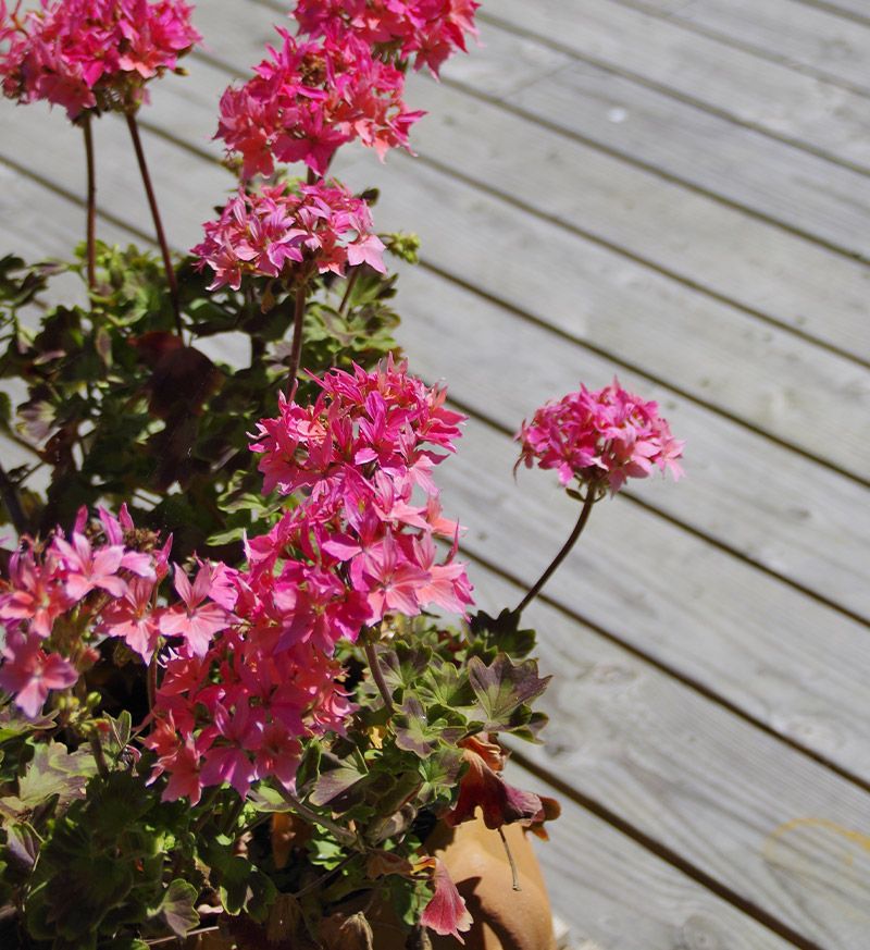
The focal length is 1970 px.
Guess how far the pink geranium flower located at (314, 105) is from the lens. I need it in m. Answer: Roughly 1.15 meters.
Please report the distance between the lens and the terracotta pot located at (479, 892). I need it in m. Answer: Somewhere near 1.22 meters.
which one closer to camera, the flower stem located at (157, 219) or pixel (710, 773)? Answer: It looks like the flower stem located at (157, 219) is nearer.
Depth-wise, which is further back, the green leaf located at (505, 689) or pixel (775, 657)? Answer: Pixel (775, 657) is farther.
